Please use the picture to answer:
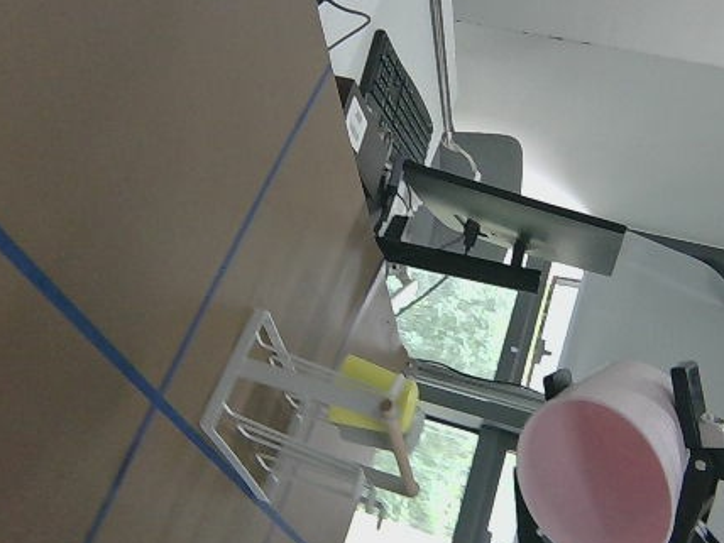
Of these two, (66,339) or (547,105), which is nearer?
(66,339)

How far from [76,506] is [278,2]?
1.395 ft

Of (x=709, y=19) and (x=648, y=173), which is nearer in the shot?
(x=709, y=19)

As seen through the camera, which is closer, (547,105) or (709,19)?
(709,19)

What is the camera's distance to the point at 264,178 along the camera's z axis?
702mm

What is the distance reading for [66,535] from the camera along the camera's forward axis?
532 millimetres

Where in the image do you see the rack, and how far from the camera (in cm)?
[281,406], 80.0 cm

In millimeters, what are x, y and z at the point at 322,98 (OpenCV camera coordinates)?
(-40, -173, 786)

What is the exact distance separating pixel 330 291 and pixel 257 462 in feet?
0.661

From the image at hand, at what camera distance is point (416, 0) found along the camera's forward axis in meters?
1.290

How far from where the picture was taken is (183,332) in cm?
62.1

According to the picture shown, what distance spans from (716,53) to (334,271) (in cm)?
182.5

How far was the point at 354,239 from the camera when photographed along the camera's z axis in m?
0.916

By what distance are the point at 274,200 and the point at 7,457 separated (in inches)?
12.95

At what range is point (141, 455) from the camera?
59.4 centimetres

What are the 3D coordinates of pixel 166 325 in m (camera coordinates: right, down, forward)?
(-0.145, 0.040, 0.601)

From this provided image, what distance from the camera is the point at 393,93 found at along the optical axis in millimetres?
1234

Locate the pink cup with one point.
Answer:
(604, 462)

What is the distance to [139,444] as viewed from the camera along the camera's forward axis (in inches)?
23.30
